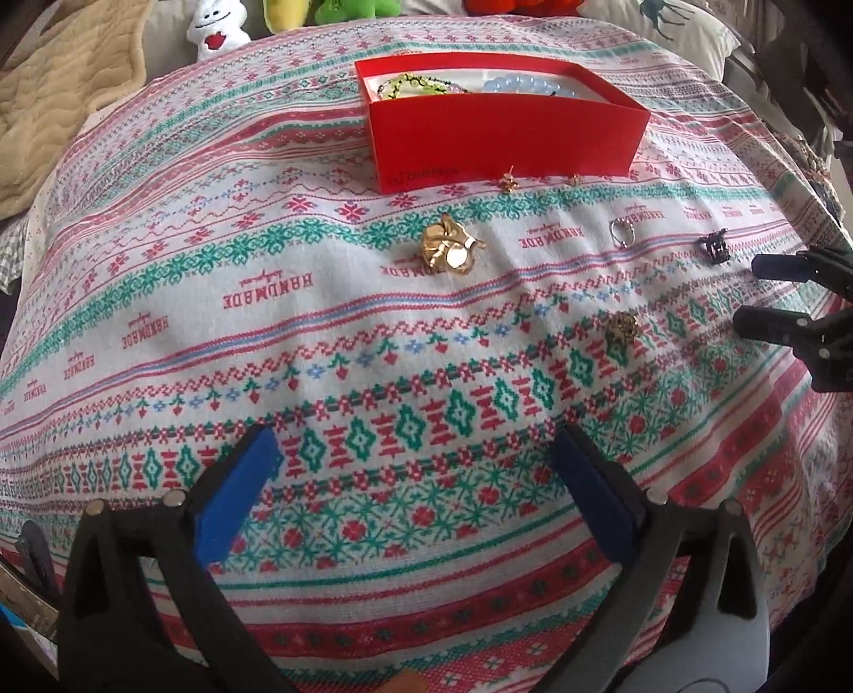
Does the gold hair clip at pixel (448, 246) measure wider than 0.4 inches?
Yes
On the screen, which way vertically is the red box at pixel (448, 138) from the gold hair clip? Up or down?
Up
